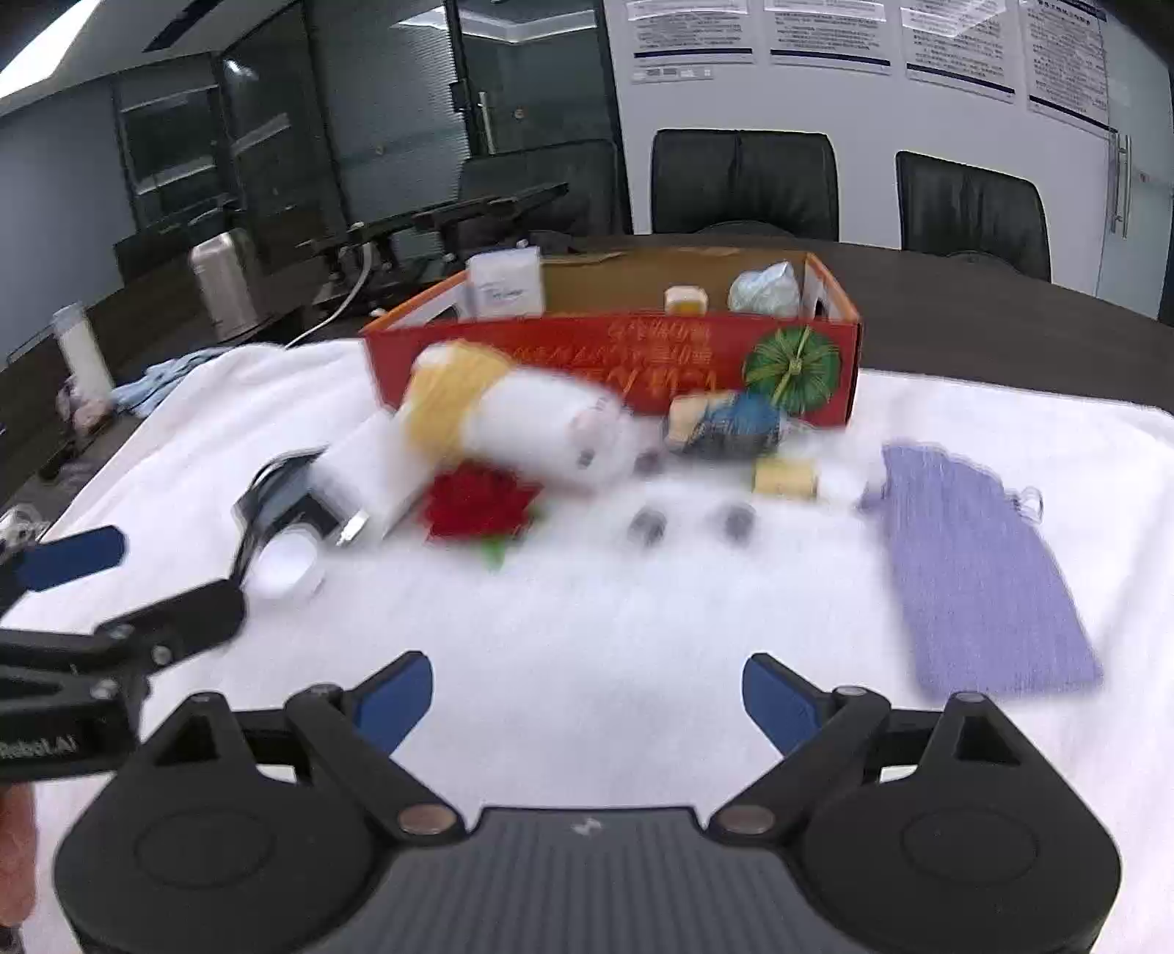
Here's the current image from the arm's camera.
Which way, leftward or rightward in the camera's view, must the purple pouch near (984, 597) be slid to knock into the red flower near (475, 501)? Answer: leftward
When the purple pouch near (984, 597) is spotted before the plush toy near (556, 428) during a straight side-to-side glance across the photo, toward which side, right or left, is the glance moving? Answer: left
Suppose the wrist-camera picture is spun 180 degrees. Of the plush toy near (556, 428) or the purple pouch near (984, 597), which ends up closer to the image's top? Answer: the purple pouch
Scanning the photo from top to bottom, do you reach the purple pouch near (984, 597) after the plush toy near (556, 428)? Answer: yes
